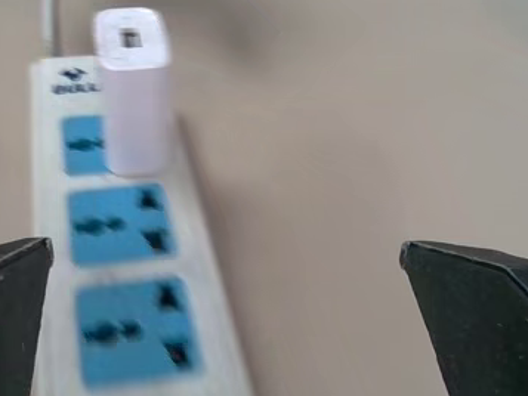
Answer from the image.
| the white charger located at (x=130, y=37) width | 0.022 m |
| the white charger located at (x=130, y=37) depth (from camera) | 0.192 m |
